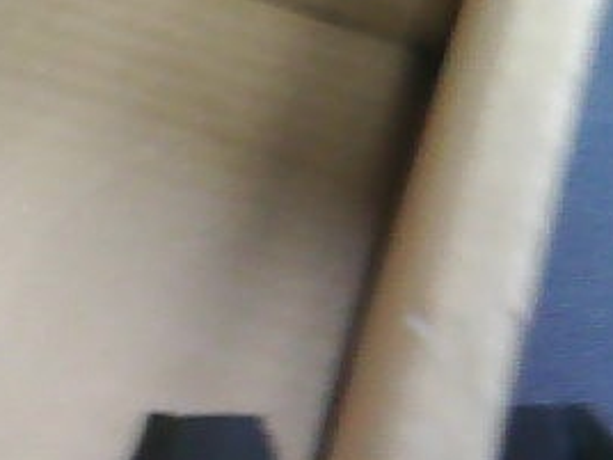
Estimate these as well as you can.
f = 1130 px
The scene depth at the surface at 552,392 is 0.333 metres.
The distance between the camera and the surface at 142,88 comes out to 0.303 metres.
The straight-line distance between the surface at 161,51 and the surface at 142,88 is 0.012 metres.
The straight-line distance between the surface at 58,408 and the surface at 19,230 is 0.046 metres.
